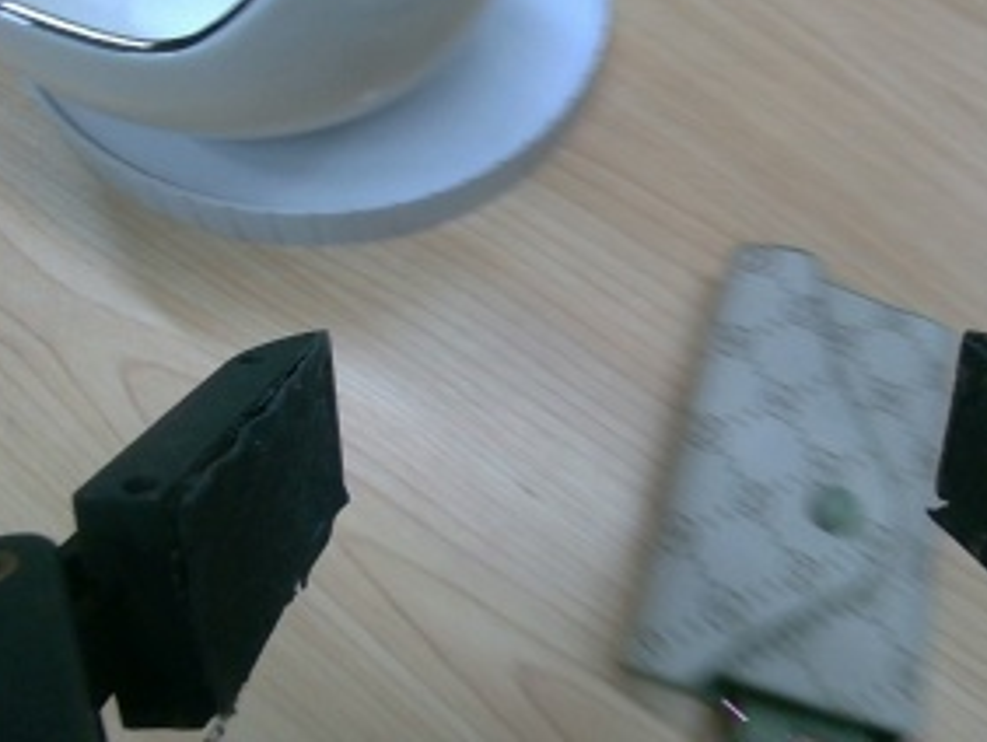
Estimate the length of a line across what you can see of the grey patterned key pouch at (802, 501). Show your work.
Physical span ≈ 5.9 cm
Opposite edges: (678, 470), (929, 533)
Span in the image = sqrt((929 - 678)^2 + (533 - 470)^2) = 259 px
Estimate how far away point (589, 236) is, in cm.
21.1
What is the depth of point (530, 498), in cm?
18.0
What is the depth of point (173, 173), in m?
0.189
